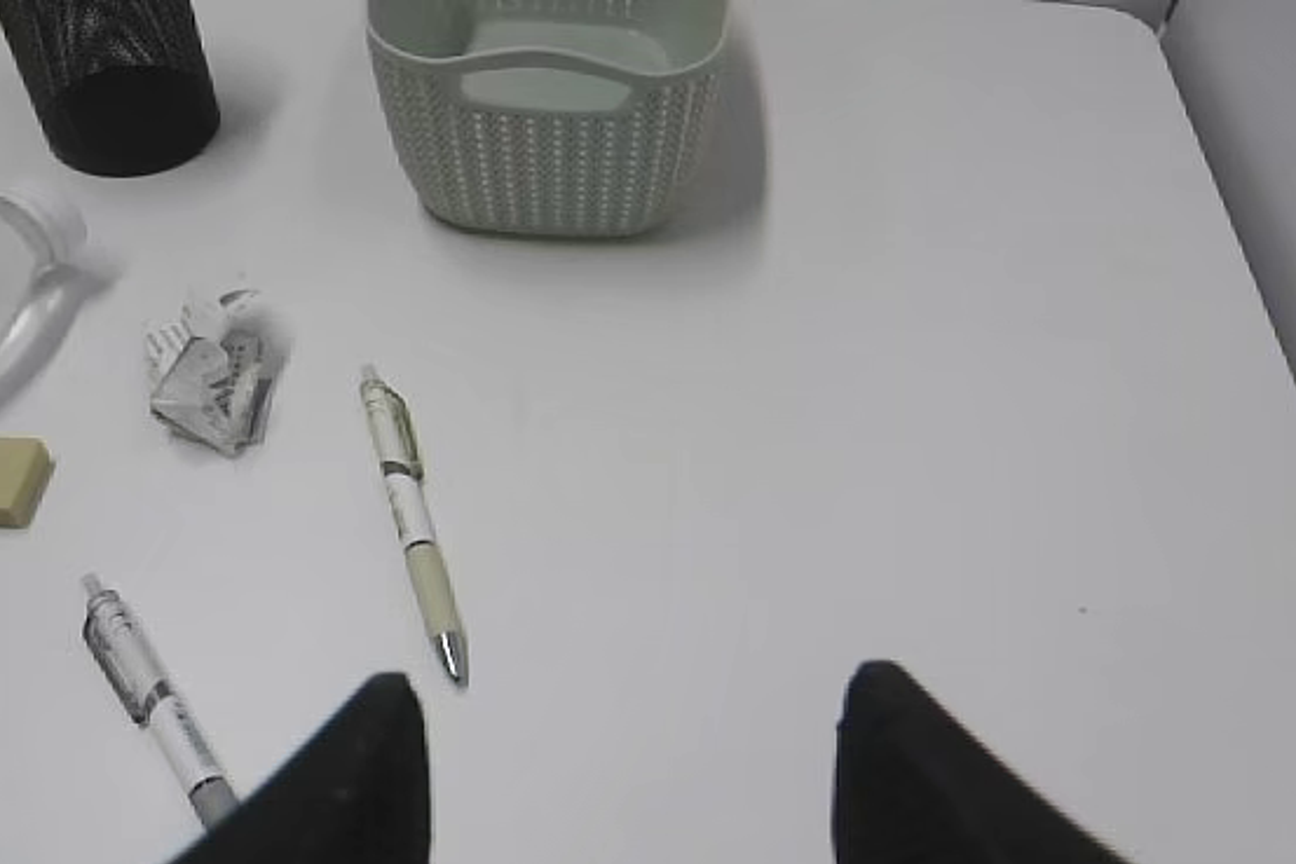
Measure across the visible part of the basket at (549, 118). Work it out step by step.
Physical span ~ 13.0 cm
Edge pixels: (387, 119), (708, 119)
Span in pixels = 708 - 387 = 321 px
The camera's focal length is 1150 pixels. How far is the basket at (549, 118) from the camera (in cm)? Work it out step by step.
Distance from the camera = focal length * physical span / span in pixels = 1150 * 13.0 / 321 = 46.6 cm
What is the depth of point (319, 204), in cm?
52.0
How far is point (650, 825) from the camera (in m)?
0.356
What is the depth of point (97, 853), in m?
0.341
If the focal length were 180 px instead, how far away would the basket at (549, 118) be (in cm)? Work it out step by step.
Distance from the camera = focal length * physical span / span in pixels = 180 * 13.0 / 321 = 7.3 cm
